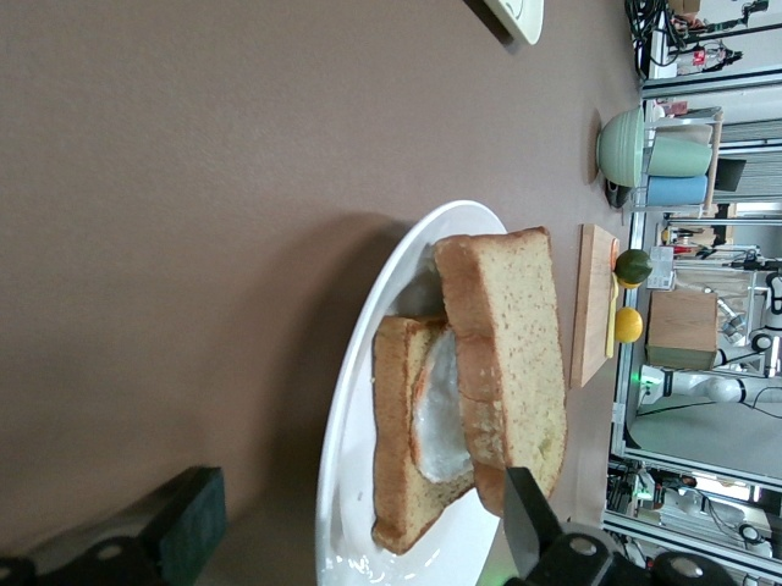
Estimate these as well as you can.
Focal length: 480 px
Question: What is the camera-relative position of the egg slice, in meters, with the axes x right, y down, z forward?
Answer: (0.023, 0.077, 0.228)

